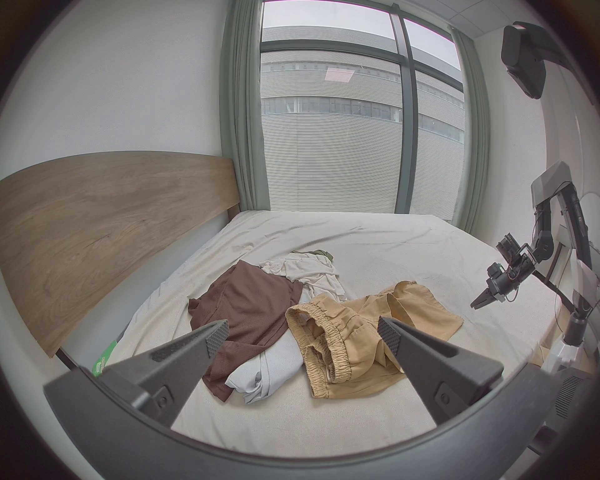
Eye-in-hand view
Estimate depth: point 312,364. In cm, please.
I'd say 26.7 cm.
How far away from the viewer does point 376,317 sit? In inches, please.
12.2 in, roughly.
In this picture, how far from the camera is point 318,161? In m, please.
That's 1.382 m.
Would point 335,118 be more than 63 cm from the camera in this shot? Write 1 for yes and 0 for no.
1
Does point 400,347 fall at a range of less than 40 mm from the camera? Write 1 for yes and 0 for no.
0
